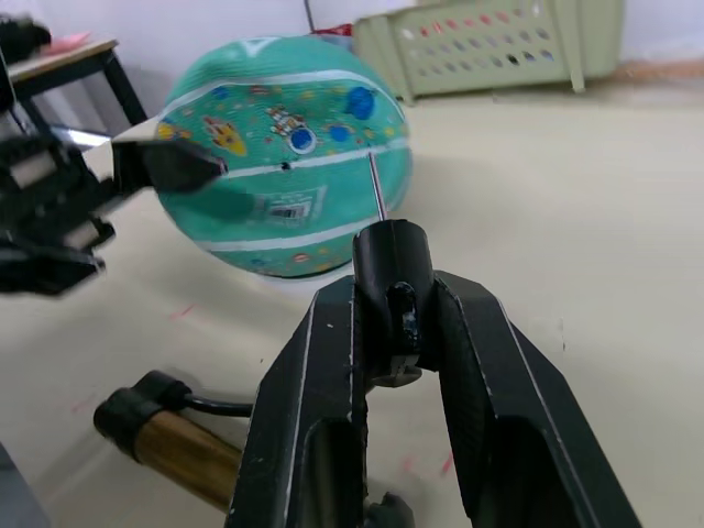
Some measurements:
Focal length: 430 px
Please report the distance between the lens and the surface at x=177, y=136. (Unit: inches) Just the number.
10.6

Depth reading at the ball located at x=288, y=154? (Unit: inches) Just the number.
10.8

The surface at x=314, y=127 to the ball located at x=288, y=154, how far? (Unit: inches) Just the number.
1.0

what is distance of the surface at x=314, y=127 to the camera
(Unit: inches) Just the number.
10.4

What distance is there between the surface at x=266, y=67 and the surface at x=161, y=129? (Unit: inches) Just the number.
3.2

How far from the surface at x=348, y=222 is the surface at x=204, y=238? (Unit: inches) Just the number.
3.7

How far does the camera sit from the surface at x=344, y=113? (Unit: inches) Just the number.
10.0

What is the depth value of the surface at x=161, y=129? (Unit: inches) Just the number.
10.8

